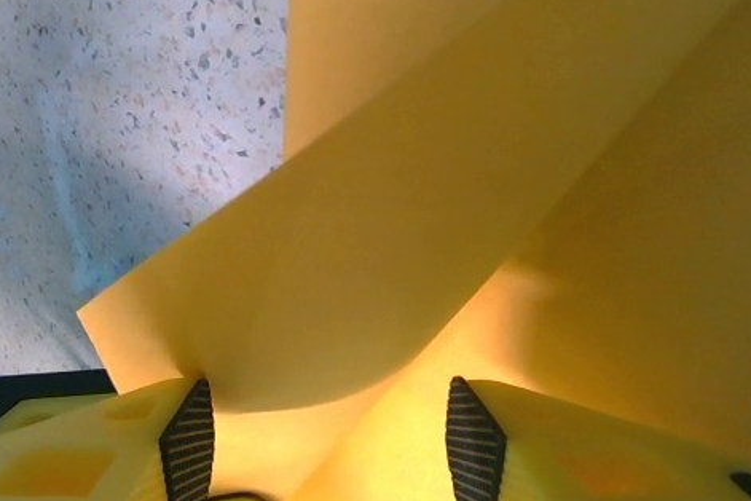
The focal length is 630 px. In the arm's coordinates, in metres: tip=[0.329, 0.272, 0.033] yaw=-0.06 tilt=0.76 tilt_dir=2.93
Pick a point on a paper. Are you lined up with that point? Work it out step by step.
Paper: pixel (526, 189)
Spot straight below the gripper: (349, 394)
Error right in the image ≈ 0.018 m
Error up in the image ≈ 0.035 m
Image right, in the arm's axes = (cos(yaw), sin(yaw)) = (cos(-0.06), sin(-0.06)) = (0.998, -0.060)
Image up, in the arm's axes = (-sin(yaw), cos(yaw)) = (0.060, 0.998)
Move = error right × image right + error up × image up = 0.018 × (0.998, -0.060) + 0.035 × (0.060, 0.998) = (0.020, 0.034) m
Target = tip + move = (0.329, 0.272) + (0.020, 0.034) = (0.349, 0.306) m
Distance to move = √(0.020² + 0.034²) = 0.039 m
Lined up (within 0.02 m)? 0.039 ≥ 0.02, so no
